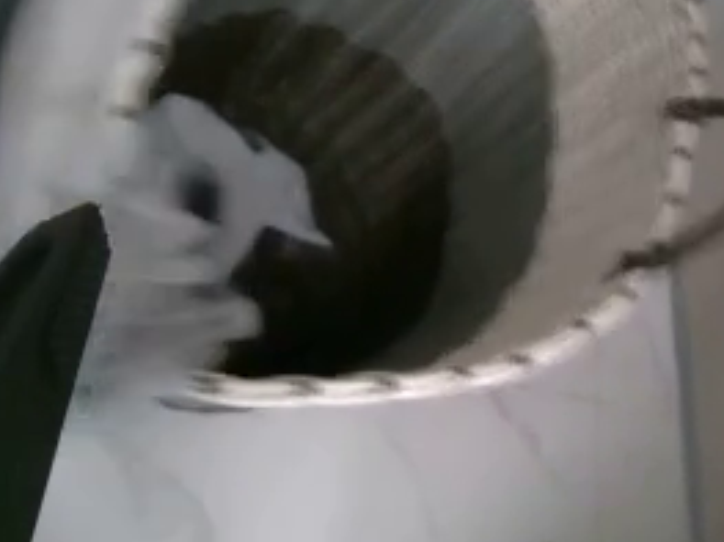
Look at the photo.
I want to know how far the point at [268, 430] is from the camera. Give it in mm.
Depth: 875 mm.

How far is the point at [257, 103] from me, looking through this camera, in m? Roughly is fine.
Around 0.88 m.

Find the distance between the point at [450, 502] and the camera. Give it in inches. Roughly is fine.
38 in, roughly.

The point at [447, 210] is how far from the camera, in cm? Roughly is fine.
Roughly 84 cm.

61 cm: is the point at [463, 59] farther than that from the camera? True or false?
True

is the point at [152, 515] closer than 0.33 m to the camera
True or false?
False

